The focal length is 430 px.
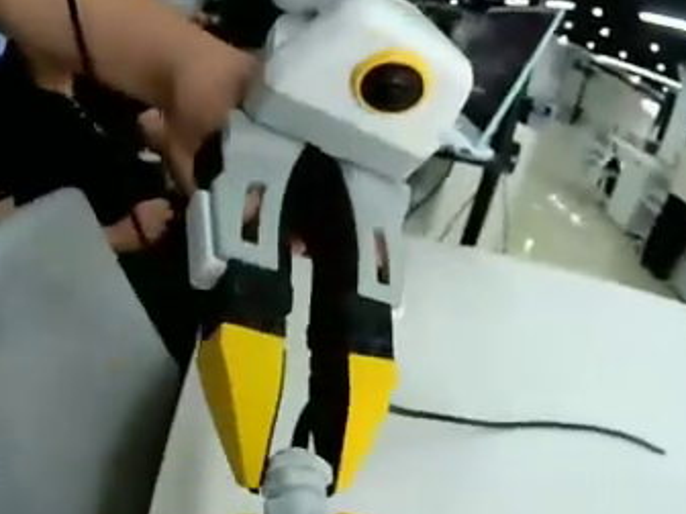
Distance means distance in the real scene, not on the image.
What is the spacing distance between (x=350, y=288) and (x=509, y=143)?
0.628m

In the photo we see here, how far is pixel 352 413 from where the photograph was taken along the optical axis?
0.130 metres

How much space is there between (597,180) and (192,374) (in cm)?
466.0

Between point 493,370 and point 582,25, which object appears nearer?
point 493,370

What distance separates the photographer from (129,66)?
21.7 centimetres

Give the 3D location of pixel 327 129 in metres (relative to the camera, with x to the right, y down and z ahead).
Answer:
(-0.005, -0.047, 0.156)

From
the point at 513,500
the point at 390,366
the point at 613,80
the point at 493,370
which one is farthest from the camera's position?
the point at 613,80

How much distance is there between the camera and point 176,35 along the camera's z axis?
8.33 inches

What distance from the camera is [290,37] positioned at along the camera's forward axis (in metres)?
0.133

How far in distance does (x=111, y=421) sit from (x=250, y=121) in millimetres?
248

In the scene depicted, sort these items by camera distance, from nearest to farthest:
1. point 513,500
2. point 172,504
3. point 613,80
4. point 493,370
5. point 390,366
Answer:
point 390,366 < point 172,504 < point 513,500 < point 493,370 < point 613,80

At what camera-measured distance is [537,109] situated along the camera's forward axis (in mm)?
4979

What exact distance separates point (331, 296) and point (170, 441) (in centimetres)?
20.5

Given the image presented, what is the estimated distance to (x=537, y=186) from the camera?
3.860m

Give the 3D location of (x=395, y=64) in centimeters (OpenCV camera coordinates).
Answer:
(1.9, -6.3, 13.1)

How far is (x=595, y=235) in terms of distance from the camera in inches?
129.21

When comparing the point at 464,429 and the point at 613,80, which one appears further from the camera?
the point at 613,80

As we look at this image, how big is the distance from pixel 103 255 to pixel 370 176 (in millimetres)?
227

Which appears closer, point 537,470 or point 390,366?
point 390,366

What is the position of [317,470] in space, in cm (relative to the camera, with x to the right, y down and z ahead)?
(-0.6, 6.1, 11.4)

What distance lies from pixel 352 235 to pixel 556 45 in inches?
236.66

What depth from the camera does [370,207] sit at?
173mm

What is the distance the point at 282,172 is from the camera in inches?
6.04
